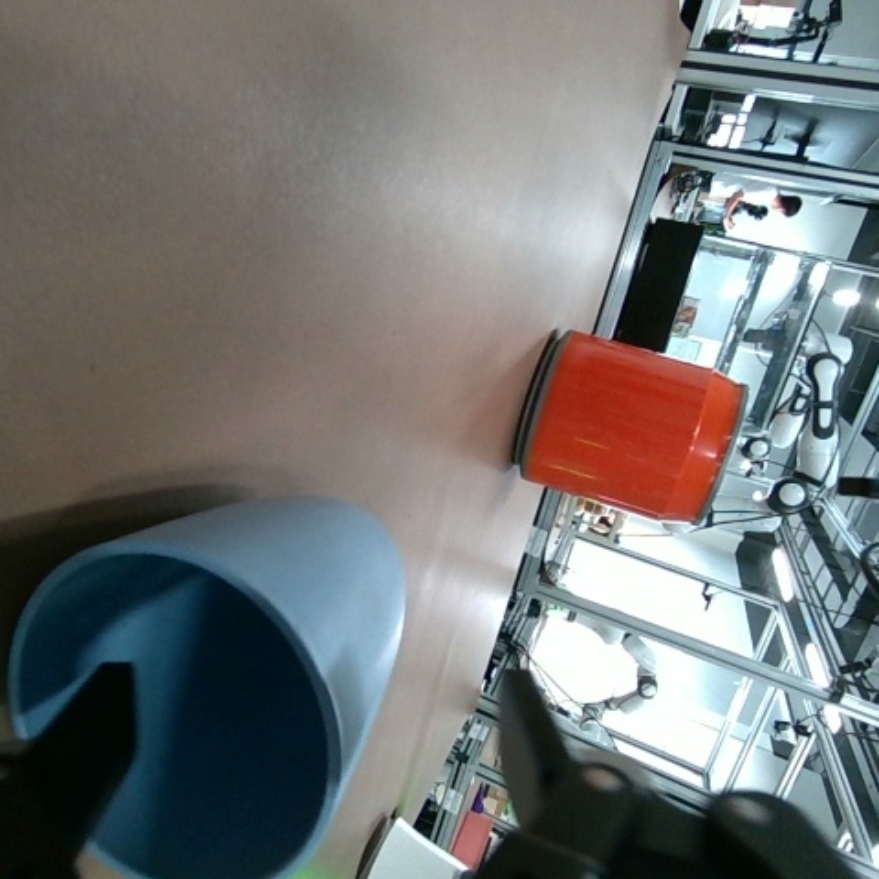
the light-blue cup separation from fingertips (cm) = 4.1
